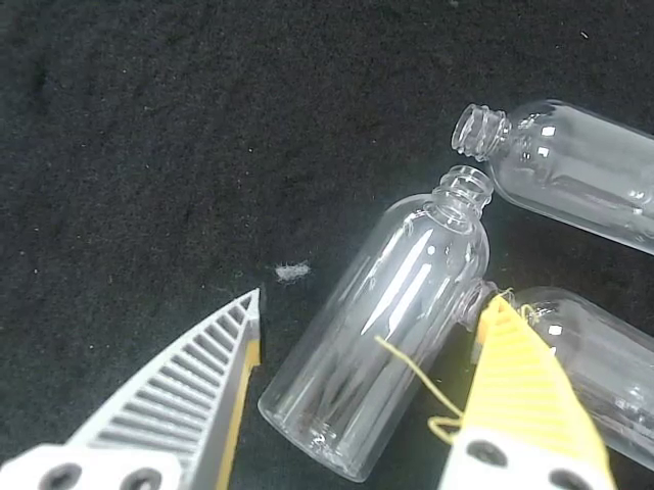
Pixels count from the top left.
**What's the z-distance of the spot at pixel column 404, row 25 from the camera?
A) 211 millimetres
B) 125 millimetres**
A

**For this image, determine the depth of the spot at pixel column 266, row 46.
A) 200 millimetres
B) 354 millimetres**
A

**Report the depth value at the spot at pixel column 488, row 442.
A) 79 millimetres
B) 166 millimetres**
A

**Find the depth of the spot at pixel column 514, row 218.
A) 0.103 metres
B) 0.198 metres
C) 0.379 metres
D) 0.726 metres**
B

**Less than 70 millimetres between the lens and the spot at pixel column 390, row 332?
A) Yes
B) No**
B

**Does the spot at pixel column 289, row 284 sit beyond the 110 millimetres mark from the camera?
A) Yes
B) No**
A

